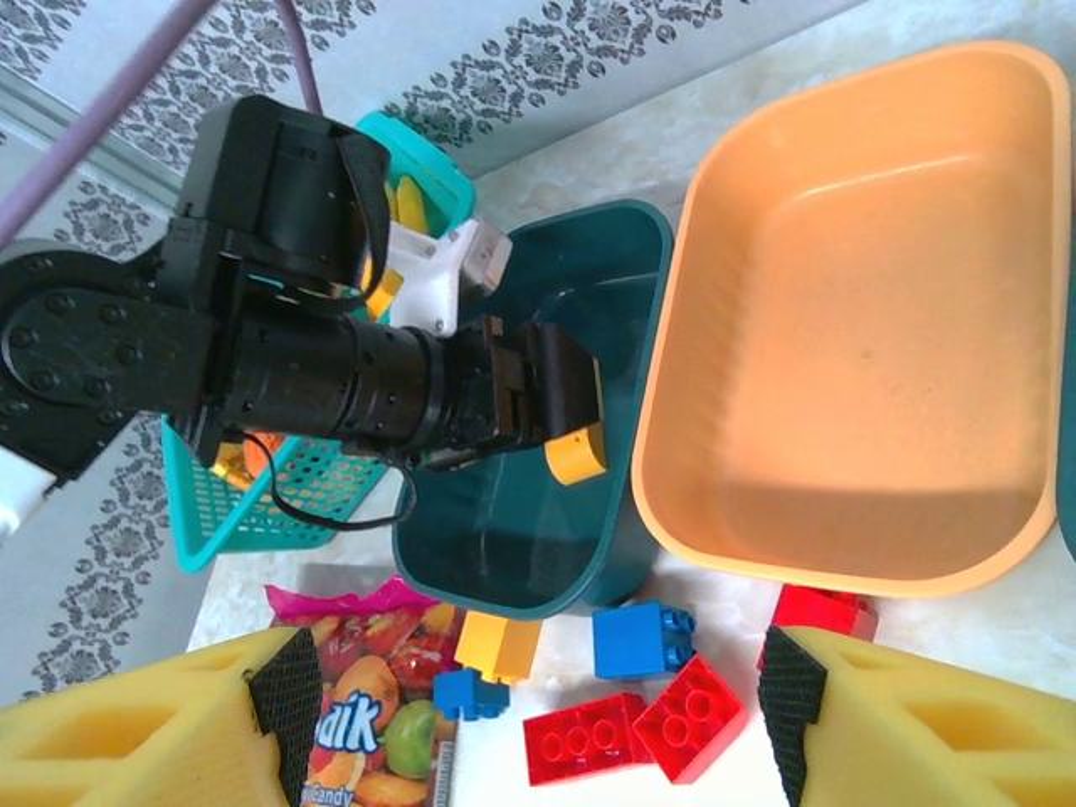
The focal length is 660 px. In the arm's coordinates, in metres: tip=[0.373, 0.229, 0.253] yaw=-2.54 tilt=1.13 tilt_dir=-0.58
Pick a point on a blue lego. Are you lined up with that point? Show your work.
Blue lego: at (639, 639)
Going straight down, the gripper lands at: (930, 747)
Error right in the picture ≈ -0.106 m
Error up in the picture ≈ 0.050 m
Picture right, in the arm's axes = (cos(yaw), sin(yaw)) = (cos(-2.54), sin(-2.54)) = (-0.824, -0.566)
Picture up, in the arm's axes = (-sin(yaw), cos(yaw)) = (0.566, -0.824)
Move = error right · picture right + error up · picture up = -0.106 · (-0.824, -0.566) + 0.050 · (0.566, -0.824) = (0.116, 0.019) m
Target = tip + move = (0.373, 0.229) + (0.116, 0.019) = (0.489, 0.248) m
Length of the move = √(0.116² + 0.019²) = 0.118 m
Lined up (within 0.02 m)? 0.118 ≥ 0.02, so no
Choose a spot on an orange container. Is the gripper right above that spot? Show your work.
Orange container: at (841, 320)
Going straight down, the gripper lands at: (930, 747)
Error right in the picture ≈ 0.015 m, after correcting for the viewing angle (in raw pixels, the point is left of the landing spot)
Error up in the picture ≈ 0.196 m
Picture right, in the arm's axes = (cos(yaw), sin(yaw)) = (cos(-2.54), sin(-2.54)) = (-0.824, -0.566)
Picture up, in the arm's axes = (-sin(yaw), cos(yaw)) = (0.566, -0.824)
Move = error right · picture right + error up · picture up = 0.015 · (-0.824, -0.566) + 0.196 · (0.566, -0.824) = (0.099, -0.170) m
Target = tip + move = (0.373, 0.229) + (0.099, -0.170) = (0.472, 0.059) m
Length of the move = √(0.099² + (-0.170)²) = 0.197 m
Lined up (within 0.02 m)? 0.197 ≥ 0.02, so no
